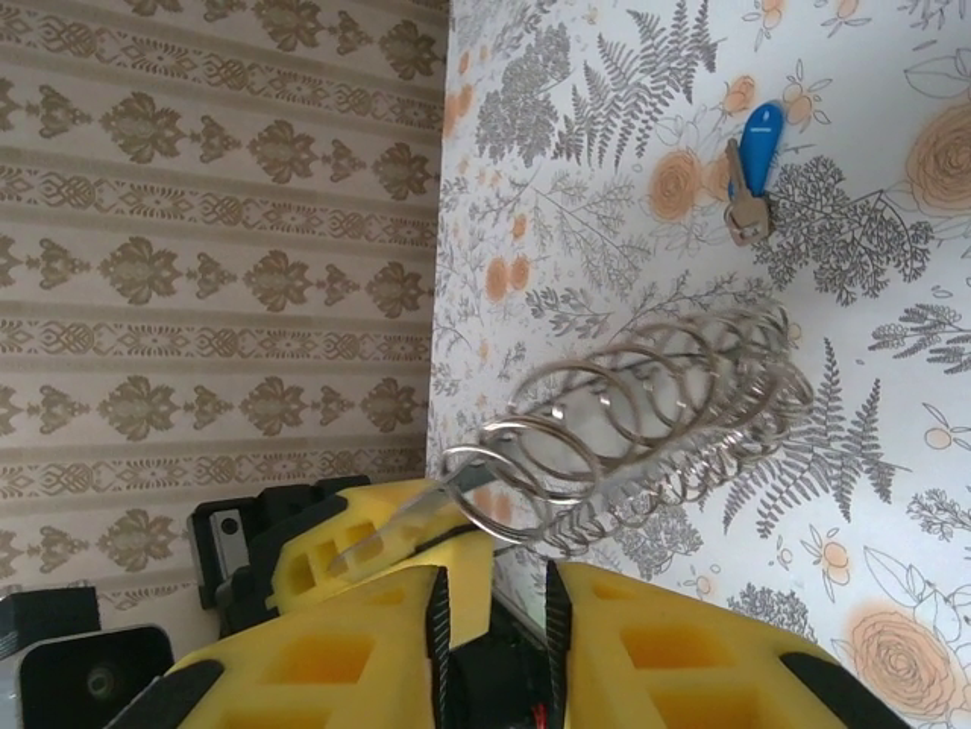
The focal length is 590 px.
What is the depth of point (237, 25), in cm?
61.6
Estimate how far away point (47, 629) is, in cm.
14.8
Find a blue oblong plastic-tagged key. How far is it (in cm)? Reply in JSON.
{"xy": [763, 128], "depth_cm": 28.4}
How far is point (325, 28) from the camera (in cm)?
65.6
